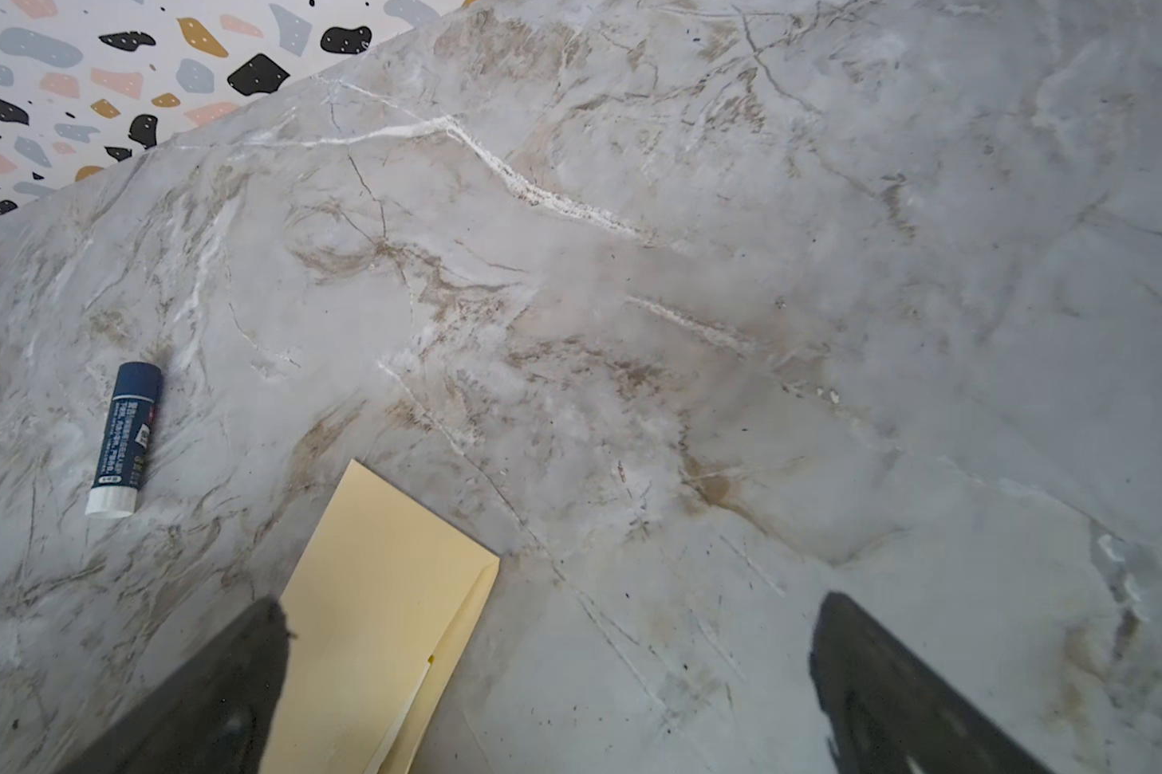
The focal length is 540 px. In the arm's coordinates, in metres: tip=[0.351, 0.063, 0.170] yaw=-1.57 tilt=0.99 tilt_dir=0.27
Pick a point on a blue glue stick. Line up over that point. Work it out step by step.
Blue glue stick: at (135, 396)
Spot straight below the gripper: (686, 613)
Offset right in the image ≈ -0.364 m
Offset up in the image ≈ 0.128 m
Image right, in the arm's axes = (cos(yaw), sin(yaw)) = (cos(-1.57), sin(-1.57)) = (0.001, -1.000)
Image up, in the arm's axes = (-sin(yaw), cos(yaw)) = (1.000, 0.001)
Move = offset right × image right + offset up × image up = -0.364 × (0.001, -1.000) + 0.128 × (1.000, 0.001) = (0.128, 0.364) m
Goal = tip + move = (0.351, 0.063) + (0.128, 0.364) = (0.479, 0.427) m
Length of the move = √(0.128² + 0.364²) = 0.386 m
Lined up already (within 0.02 m)? 0.386 ≥ 0.02, so no
